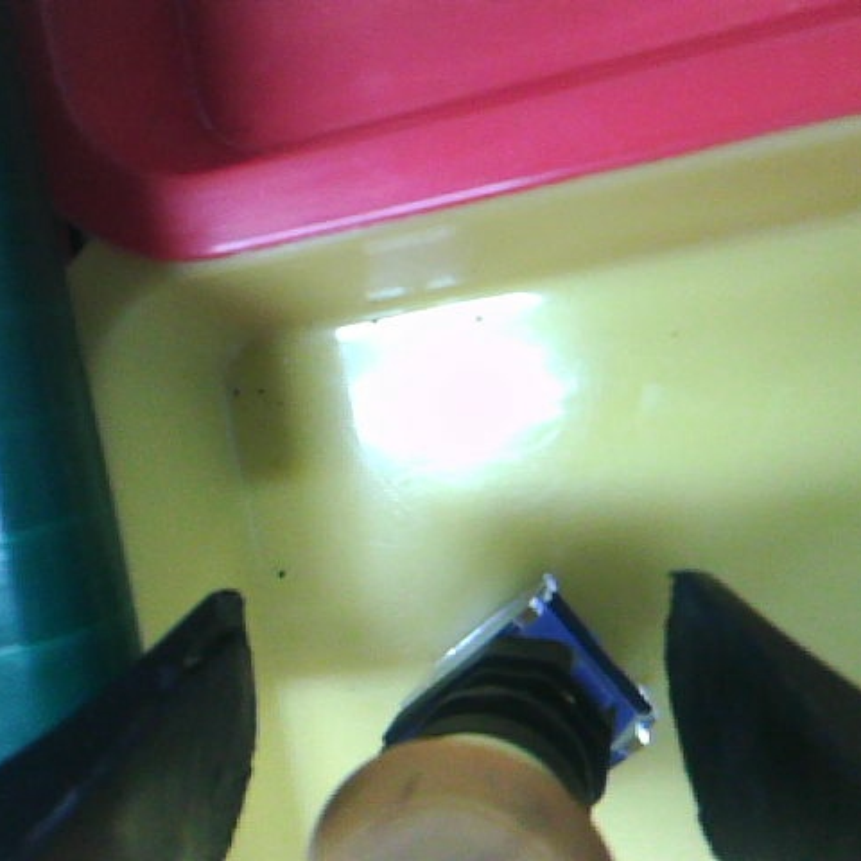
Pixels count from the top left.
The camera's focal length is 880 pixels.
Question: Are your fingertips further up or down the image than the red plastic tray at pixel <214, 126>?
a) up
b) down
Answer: b

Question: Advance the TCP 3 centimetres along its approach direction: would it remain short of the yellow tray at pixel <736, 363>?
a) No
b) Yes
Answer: b

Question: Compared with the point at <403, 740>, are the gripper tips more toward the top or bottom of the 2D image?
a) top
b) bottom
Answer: a

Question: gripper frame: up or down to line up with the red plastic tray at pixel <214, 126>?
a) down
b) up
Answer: b

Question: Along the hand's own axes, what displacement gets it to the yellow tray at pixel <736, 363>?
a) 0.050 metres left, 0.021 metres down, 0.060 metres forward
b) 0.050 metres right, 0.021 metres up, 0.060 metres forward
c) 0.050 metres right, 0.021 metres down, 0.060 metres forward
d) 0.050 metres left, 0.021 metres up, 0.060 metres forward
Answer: b

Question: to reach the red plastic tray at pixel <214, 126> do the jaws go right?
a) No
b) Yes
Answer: a

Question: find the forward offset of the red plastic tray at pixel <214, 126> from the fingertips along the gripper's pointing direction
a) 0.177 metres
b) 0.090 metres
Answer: b

